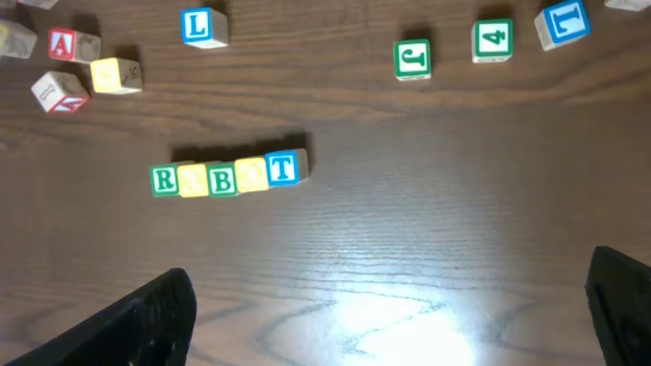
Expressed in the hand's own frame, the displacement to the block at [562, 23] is 14.5 cm to the right, 3.5 cm up and 25.2 cm forward.
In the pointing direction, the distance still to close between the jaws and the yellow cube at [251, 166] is 24.5 cm.
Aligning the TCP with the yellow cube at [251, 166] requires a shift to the left.
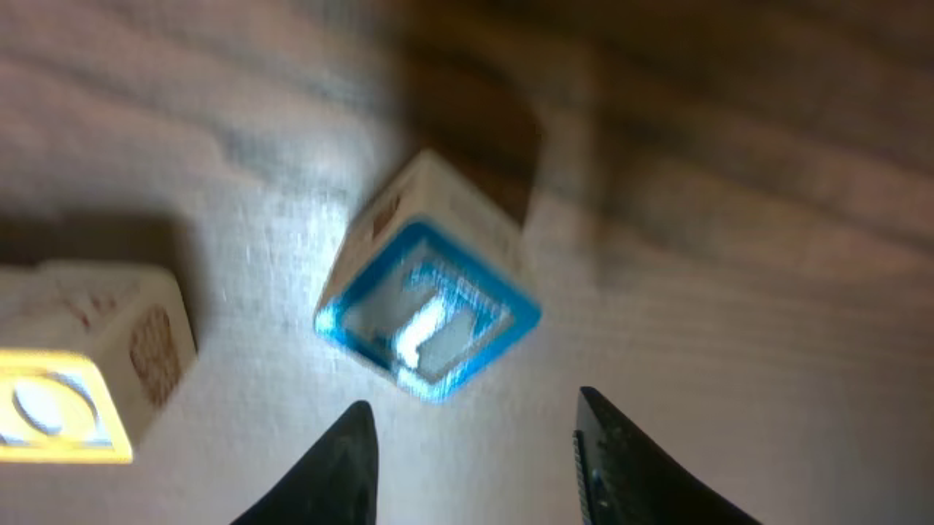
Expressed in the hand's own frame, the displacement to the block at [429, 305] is 0.5 cm to the left, 3.0 cm up and 0.1 cm back.
